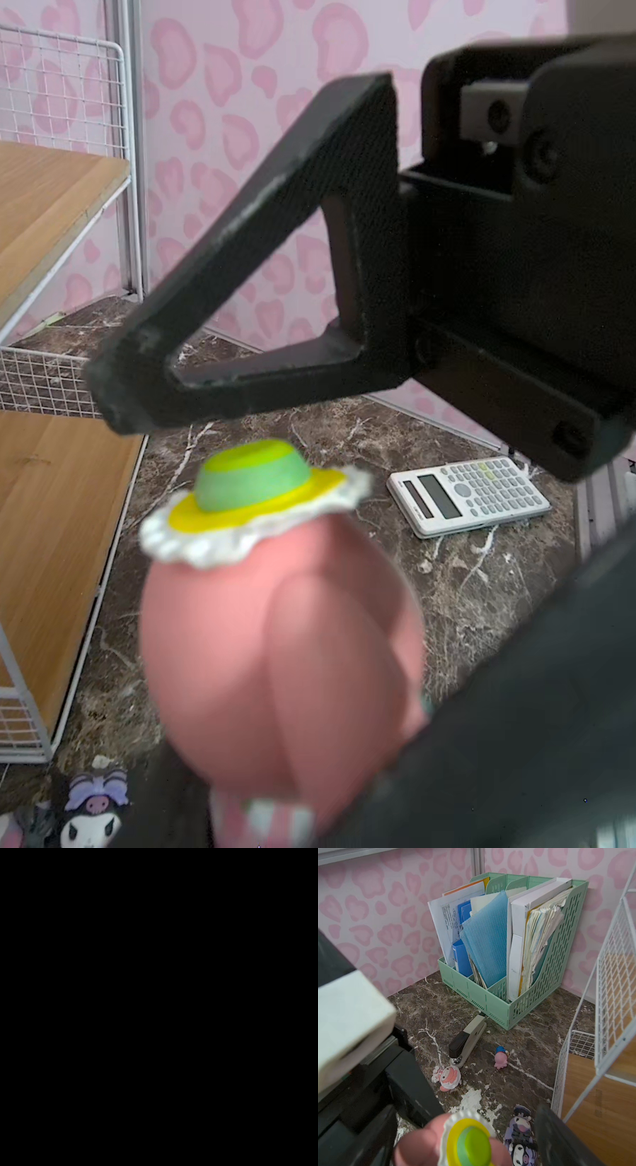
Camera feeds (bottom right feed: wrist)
Q: Tell me the along-axis distance from the gripper's tips to the pink toy seen at (449,1076). Report lengths in millimeters.
A: 234
Q: What's the z-distance of the stapler seen at (467,1040) from the camera? Report lengths in millimeters.
A: 447
Q: Looking at the gripper, is the pink toy seen at (449,1076) off to its left or its right?
A: left
Q: My fingers vs the stapler seen at (467,1040): how far apart, left to right? Report lengths in millimeters. Count left as positive.
A: -3
